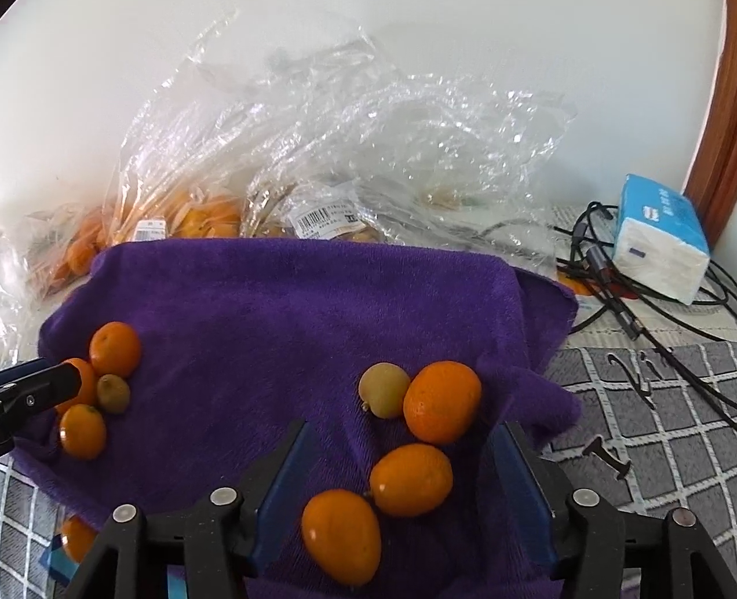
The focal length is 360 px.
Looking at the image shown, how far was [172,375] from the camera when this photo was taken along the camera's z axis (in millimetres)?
202

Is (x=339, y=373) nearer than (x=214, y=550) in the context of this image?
No

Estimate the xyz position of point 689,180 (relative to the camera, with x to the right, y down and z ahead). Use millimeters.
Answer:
(410, -174, 307)

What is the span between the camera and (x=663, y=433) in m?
0.148

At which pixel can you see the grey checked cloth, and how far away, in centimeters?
(686, 434), 14.5 centimeters

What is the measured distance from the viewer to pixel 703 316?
0.717ft

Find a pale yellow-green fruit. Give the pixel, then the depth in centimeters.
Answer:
[385,389], 16.5 centimeters

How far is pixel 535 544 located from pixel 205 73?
1.125 ft

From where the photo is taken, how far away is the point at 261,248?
0.801 feet

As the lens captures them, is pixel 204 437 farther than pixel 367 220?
No

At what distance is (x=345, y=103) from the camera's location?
27.6 centimetres

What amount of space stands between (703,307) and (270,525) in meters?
0.375

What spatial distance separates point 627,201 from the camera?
256 mm

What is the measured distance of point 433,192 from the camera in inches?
11.50

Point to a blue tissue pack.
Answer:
[661,235]

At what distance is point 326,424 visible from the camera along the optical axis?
0.572ft

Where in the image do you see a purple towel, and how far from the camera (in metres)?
(292, 312), 0.235 metres

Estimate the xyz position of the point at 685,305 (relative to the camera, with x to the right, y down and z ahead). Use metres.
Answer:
(0.283, -0.004, 0.228)

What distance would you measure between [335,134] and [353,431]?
235 mm

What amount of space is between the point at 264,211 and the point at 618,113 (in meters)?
0.377

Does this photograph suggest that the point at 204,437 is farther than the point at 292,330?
No
